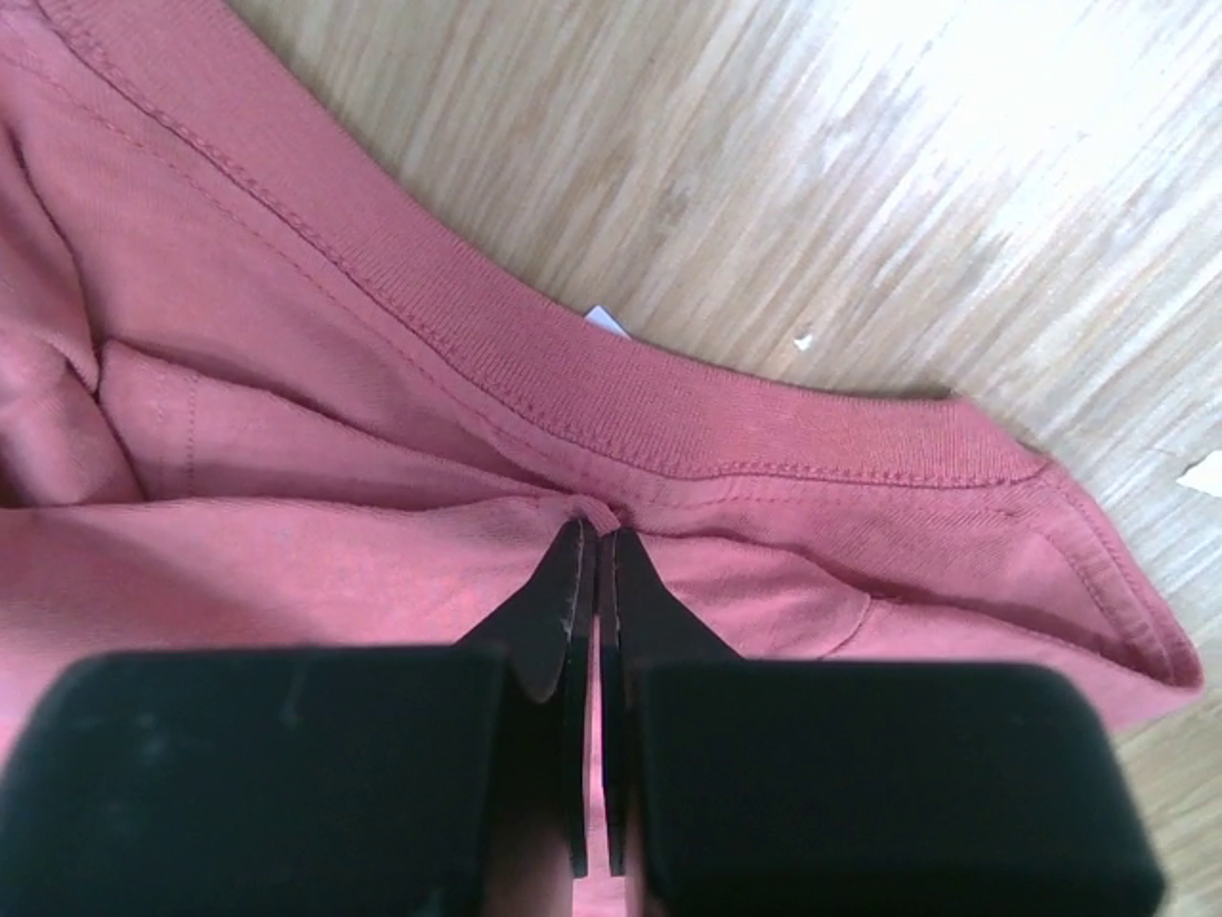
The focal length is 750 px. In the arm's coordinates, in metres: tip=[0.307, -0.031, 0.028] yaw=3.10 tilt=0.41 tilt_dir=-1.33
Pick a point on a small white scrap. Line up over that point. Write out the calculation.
Small white scrap: pixel (596, 316)
Where the gripper would land: (606, 521)
Offset right in the image ≈ -0.003 m
Offset up in the image ≈ 0.042 m
Image right, in the arm's axes = (cos(yaw), sin(yaw)) = (cos(3.10), sin(3.10)) = (-0.999, 0.042)
Image up, in the arm's axes = (-sin(yaw), cos(yaw)) = (-0.042, -0.999)
Move = offset right × image right + offset up × image up = -0.003 × (-0.999, 0.042) + 0.042 × (-0.042, -0.999) = (0.001, -0.042) m
Goal = tip + move = (0.307, -0.031) + (0.001, -0.042) = (0.308, -0.073) m
Length of the move = √(0.001² + (-0.042)²) = 0.042 m
Already lined up (within 0.02 m)? 0.042 ≥ 0.02, so no
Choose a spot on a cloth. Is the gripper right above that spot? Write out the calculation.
Cloth: pixel (294, 421)
Where the gripper would land: (606, 521)
Offset right in the image ≈ -0.063 m
Offset up in the image ≈ 0.020 m
Image right, in the arm's axes = (cos(yaw), sin(yaw)) = (cos(3.10), sin(3.10)) = (-0.999, 0.042)
Image up, in the arm's axes = (-sin(yaw), cos(yaw)) = (-0.042, -0.999)
Move = offset right × image right + offset up × image up = -0.063 × (-0.999, 0.042) + 0.020 × (-0.042, -0.999) = (0.062, -0.023) m
Goal = tip + move = (0.307, -0.031) + (0.062, -0.023) = (0.369, -0.054) m
Length of the move = √(0.062² + (-0.023)²) = 0.066 m
Lined up (within 0.02 m)? 0.066 ≥ 0.02, so no
